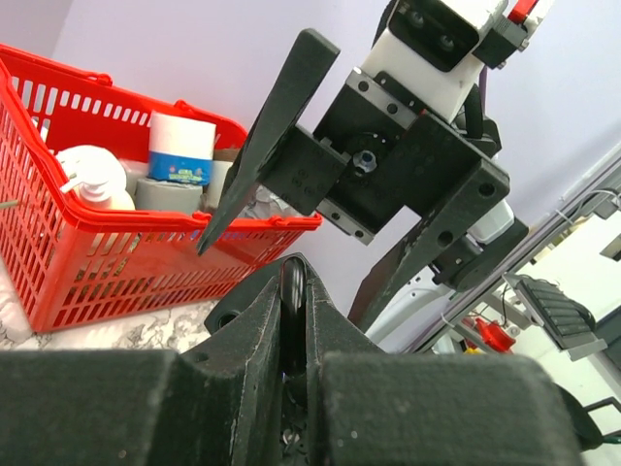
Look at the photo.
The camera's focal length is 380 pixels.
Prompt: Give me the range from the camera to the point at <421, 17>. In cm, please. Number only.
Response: 18.2

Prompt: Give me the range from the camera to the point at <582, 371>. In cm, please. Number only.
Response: 238.8

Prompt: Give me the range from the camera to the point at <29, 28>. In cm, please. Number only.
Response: 71.2

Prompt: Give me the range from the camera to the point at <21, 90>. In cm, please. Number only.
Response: 50.9

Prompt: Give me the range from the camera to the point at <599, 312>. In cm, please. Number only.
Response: 226.3

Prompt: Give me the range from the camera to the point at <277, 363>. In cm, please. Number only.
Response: 10.9

